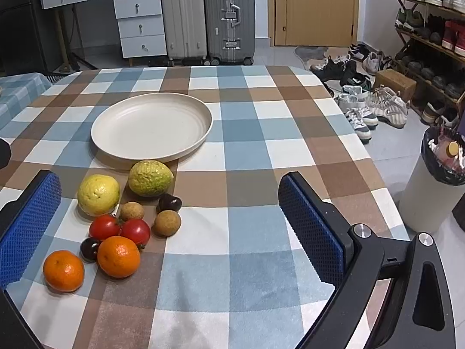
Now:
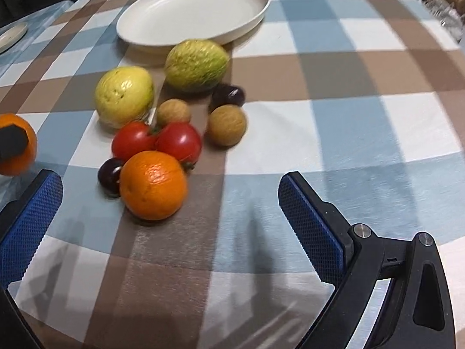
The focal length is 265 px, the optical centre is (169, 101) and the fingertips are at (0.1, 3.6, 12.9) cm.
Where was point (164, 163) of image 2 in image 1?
[127, 244]
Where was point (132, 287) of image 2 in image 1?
[104, 318]
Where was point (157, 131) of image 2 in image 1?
[121, 223]
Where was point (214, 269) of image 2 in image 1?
[156, 308]
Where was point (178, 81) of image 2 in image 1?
[137, 190]
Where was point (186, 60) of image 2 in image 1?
[143, 177]
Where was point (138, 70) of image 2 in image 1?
[110, 178]
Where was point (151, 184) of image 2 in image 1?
[120, 256]
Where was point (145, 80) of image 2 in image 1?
[115, 187]
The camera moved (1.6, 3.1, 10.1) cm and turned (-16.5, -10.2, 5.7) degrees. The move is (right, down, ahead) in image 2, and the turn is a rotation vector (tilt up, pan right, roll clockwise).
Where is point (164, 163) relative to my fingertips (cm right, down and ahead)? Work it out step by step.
Same point in image 1: (127, 244)
Lens distortion: too large to triangulate
Estimated depth ≈ 14.4 cm
Right of the camera = (x − centre x) × depth / focal length = (164 − 169) × 14.4 / 265 = -0.3 cm
Down from the camera = (y − centre y) × depth / focal length = (163 − 101) × 14.4 / 265 = 3.4 cm
Offset = (right, down, depth) − fingertips = (-0.3, 3.4, 14.4) − (0.1, 3.6, 12.9) = (-0.4, -0.2, 1.5) cm
Is that point where the fingertips would close? maybe
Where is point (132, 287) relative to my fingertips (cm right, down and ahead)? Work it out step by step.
Same point in image 1: (104, 318)
Lens distortion: too large to triangulate
Estimated depth ≈ 12.6 cm
Right of the camera ≈ -2.2 cm
Down from the camera ≈ 10.9 cm
Offset = (right, down, depth) − fingertips = (-2.2, 10.9, 12.6) − (0.1, 3.6, 12.9) = (-2.3, 7.3, -0.3) cm
Is that point where the fingertips would close? no
